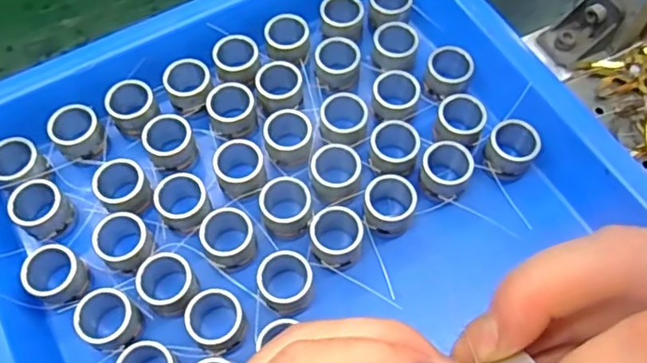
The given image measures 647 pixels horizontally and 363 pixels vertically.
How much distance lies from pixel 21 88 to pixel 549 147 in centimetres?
27.4

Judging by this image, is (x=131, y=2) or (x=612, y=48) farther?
(x=131, y=2)

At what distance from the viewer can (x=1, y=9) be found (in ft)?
1.28

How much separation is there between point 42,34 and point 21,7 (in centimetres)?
2.8

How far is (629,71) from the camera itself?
0.35m

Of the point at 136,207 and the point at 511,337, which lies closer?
the point at 511,337

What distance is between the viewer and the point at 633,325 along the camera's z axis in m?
0.14

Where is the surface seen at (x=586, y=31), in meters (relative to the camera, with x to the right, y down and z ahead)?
(0.160, -0.092, 0.369)

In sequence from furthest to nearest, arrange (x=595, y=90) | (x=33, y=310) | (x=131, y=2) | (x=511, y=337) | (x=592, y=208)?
1. (x=131, y=2)
2. (x=595, y=90)
3. (x=592, y=208)
4. (x=33, y=310)
5. (x=511, y=337)

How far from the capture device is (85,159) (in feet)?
1.04

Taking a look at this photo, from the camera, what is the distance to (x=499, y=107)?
1.098 feet

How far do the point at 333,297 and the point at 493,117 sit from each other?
137mm

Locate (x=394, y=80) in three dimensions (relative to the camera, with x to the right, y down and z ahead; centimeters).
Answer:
(4.0, -5.7, 33.8)

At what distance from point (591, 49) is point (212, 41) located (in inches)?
8.75

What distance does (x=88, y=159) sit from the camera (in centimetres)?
31.8

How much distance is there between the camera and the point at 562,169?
315 mm

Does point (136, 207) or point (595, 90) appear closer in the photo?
point (136, 207)

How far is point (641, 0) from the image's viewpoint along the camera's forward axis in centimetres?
33.0

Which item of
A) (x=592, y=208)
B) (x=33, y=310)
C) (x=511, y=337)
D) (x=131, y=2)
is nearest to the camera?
(x=511, y=337)

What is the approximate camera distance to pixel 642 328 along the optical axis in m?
0.14

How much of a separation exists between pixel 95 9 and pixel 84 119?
0.11 metres

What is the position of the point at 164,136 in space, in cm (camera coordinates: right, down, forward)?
(-8.6, -2.4, 32.5)

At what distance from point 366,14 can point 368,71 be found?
0.110ft
